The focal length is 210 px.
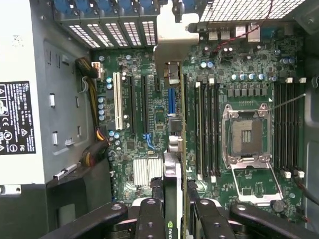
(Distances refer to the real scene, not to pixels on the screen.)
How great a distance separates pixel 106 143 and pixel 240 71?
0.23 meters

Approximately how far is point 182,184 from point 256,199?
197 mm

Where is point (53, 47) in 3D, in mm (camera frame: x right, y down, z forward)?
(-108, -74, 214)

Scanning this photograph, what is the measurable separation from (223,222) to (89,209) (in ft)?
0.60

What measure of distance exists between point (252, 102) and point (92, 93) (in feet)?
0.80

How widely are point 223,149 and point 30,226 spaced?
26.2 cm

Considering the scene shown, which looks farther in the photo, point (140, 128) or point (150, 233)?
point (140, 128)

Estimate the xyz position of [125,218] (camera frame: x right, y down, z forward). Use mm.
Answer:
(-16, 46, 95)

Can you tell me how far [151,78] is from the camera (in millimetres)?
323

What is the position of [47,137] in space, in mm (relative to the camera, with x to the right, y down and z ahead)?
(-105, 17, 195)

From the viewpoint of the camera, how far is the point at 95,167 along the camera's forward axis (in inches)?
10.09

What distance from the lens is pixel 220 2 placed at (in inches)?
9.15

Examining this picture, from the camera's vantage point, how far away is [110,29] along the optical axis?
24.4 centimetres

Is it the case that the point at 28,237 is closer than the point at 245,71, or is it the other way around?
the point at 28,237

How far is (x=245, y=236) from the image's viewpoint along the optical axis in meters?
0.09

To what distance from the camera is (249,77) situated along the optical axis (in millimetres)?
313

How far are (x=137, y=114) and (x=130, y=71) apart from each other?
69 millimetres

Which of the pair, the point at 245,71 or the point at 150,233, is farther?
the point at 245,71

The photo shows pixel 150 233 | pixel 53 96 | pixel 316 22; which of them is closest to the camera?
pixel 150 233

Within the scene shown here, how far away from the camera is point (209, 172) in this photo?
1.056 ft

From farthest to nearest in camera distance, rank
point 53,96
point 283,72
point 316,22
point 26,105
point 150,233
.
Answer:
point 283,72 > point 316,22 > point 53,96 > point 26,105 > point 150,233

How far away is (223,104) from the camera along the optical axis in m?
0.32

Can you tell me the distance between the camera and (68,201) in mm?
202
